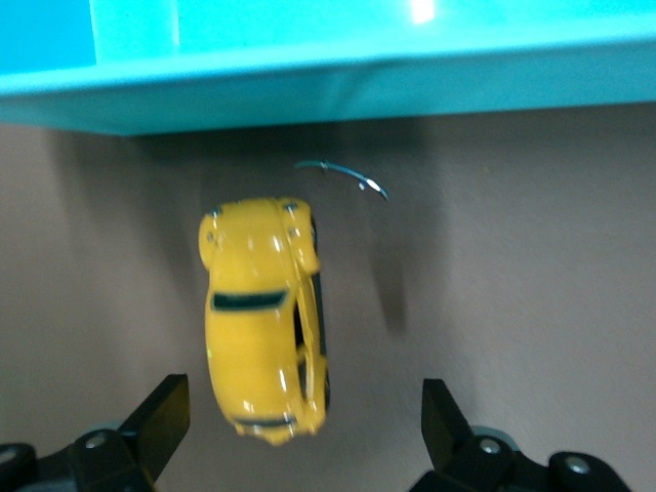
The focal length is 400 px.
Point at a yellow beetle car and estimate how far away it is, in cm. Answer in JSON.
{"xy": [264, 337], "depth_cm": 14.6}
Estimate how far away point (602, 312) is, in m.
0.173
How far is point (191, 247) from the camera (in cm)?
18.9
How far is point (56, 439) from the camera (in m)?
0.213
